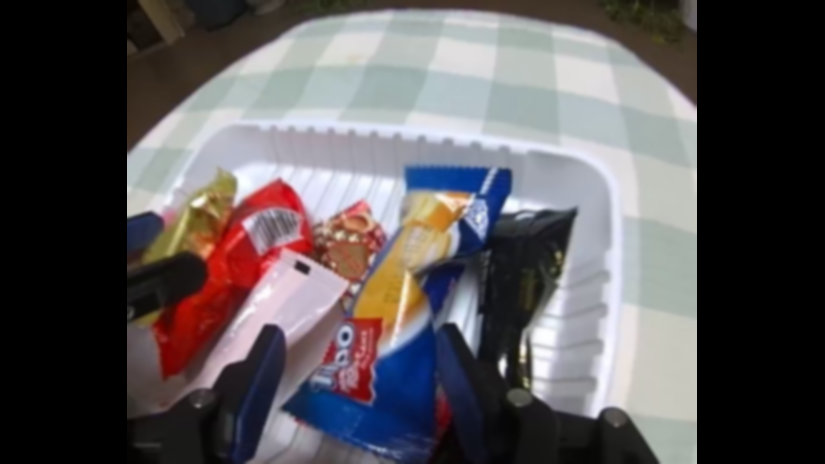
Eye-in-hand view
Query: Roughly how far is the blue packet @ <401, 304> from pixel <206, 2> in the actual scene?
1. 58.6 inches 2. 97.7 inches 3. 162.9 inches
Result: 2.
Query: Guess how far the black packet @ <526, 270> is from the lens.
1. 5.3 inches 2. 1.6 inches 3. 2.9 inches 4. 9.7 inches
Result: 1.
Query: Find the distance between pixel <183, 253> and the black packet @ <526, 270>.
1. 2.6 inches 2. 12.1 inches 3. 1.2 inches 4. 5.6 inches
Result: 4.
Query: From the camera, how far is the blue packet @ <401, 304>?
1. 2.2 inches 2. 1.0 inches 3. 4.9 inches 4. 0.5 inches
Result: 3.
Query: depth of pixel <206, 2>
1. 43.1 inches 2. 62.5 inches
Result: 2.
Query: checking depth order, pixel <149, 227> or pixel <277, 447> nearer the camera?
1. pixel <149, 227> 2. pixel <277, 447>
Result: 2.
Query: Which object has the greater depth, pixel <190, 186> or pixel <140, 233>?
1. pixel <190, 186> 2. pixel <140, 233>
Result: 1.
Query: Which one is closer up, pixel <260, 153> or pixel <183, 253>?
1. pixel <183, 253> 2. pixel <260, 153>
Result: 1.
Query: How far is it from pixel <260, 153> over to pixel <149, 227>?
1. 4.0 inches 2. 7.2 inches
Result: 1.
